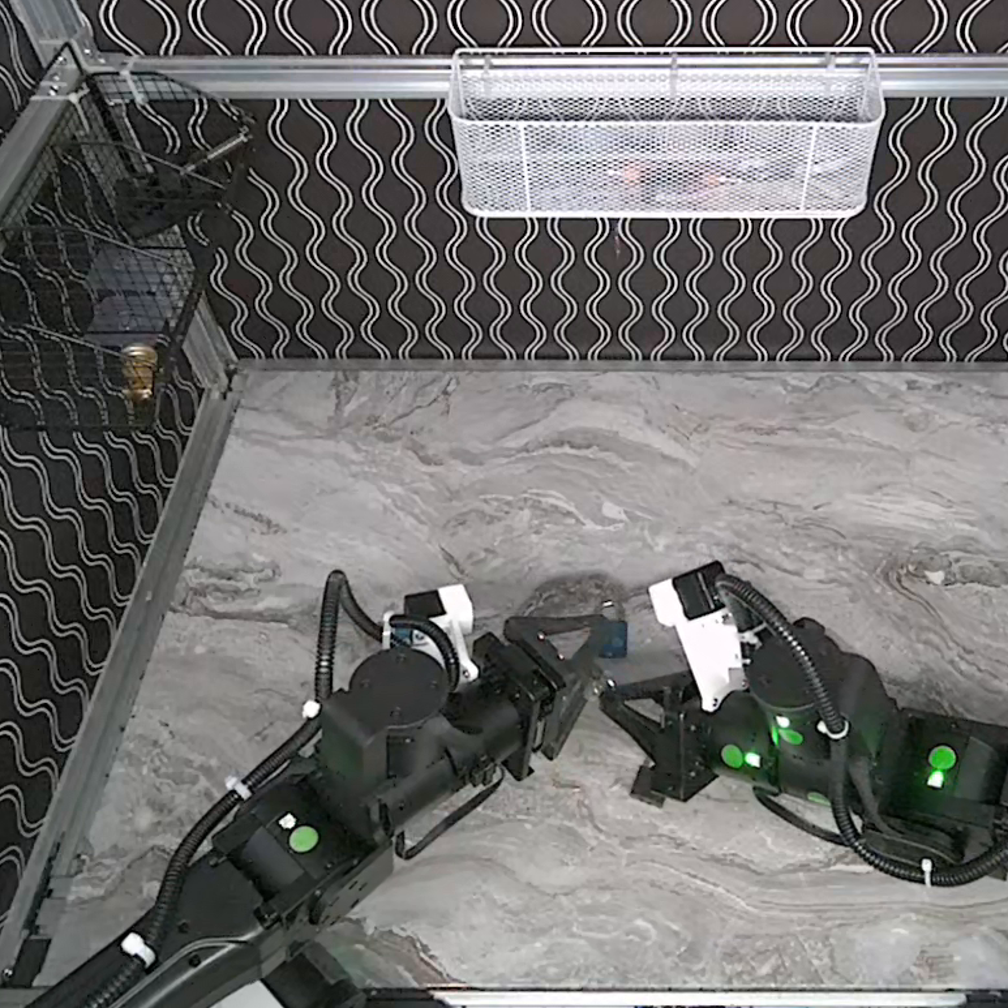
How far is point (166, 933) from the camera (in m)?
0.504
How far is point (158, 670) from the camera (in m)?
0.966
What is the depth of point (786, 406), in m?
1.185
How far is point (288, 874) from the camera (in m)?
0.547
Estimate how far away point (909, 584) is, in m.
1.029
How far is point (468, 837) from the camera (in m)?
0.864
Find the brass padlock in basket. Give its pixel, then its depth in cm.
(136, 359), 81.8 cm
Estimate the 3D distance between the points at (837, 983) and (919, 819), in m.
0.327
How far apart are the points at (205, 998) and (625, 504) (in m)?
0.633
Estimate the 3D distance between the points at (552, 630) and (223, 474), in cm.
61.2
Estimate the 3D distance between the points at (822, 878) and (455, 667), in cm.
41.0
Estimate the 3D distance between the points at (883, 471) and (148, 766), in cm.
81.8
